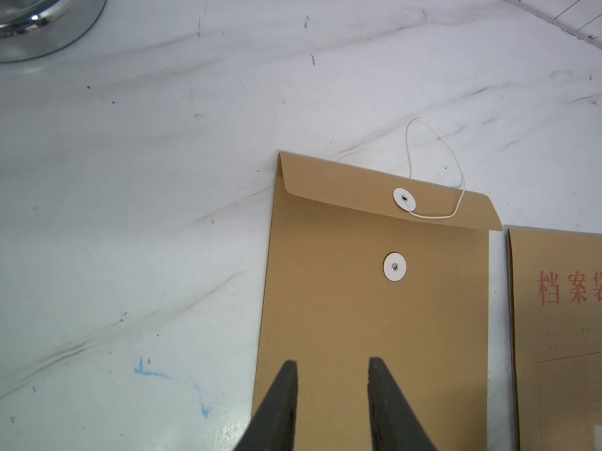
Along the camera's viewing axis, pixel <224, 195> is 20 centimeters out.
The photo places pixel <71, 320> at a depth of 18 centimeters.
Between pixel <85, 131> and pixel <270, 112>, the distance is 13 centimeters.
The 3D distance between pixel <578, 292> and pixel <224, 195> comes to 45 centimeters.
